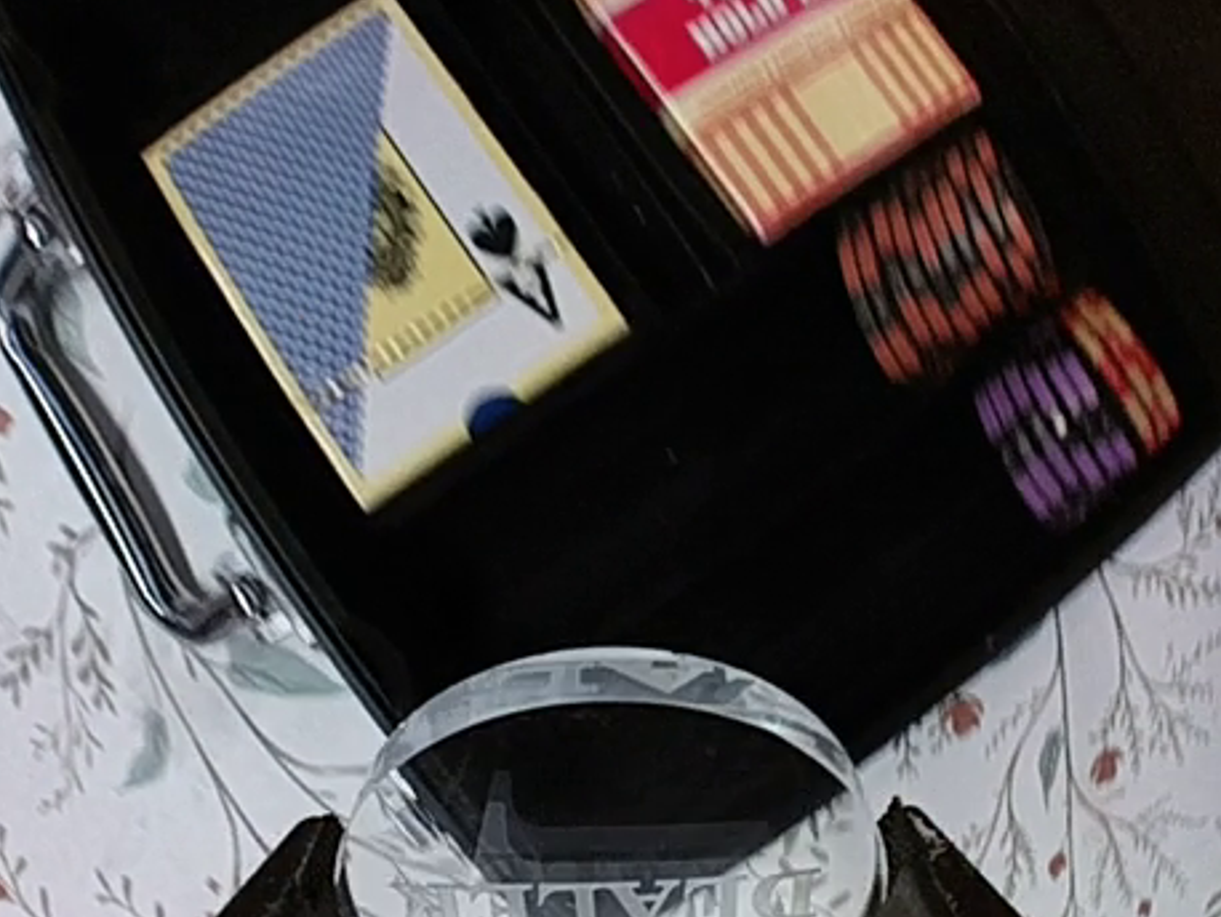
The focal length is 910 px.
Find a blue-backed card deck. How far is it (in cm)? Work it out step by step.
Location: (411, 291)
Opposite edges: (248, 335), (505, 154)
Size in the image = sqrt((505 - 248)^2 + (335 - 154)^2) = 314 px
Actual size: about 6.4 cm
Distance from the camera = focal length * actual size / size in the image = 910 * 6.4 / 314 = 18.5 cm
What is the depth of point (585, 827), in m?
0.082
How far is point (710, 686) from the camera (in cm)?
8.5
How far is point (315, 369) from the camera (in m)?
0.175
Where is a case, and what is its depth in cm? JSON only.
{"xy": [731, 497], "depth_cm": 18.5}
